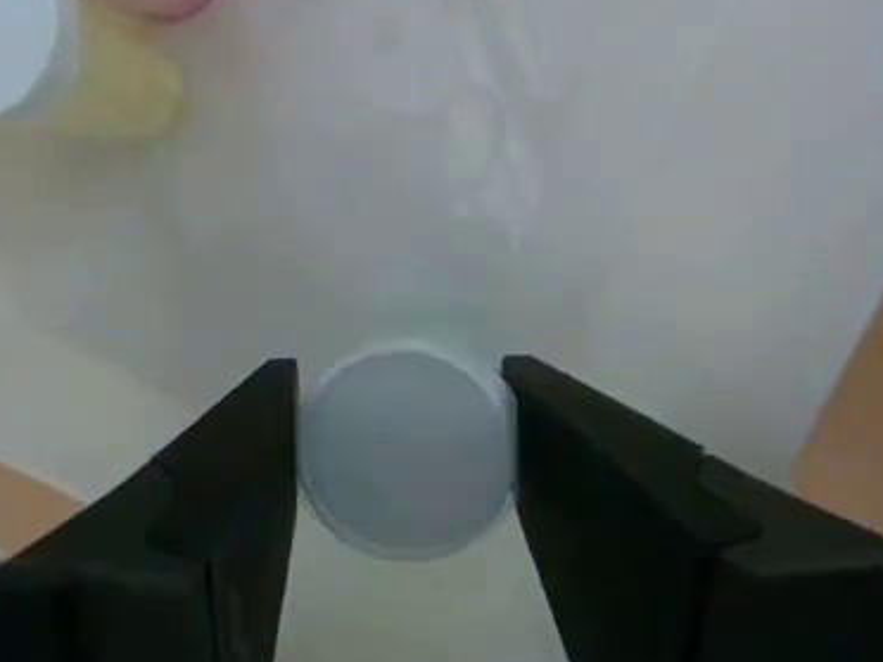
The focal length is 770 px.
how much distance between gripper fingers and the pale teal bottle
0.018 meters

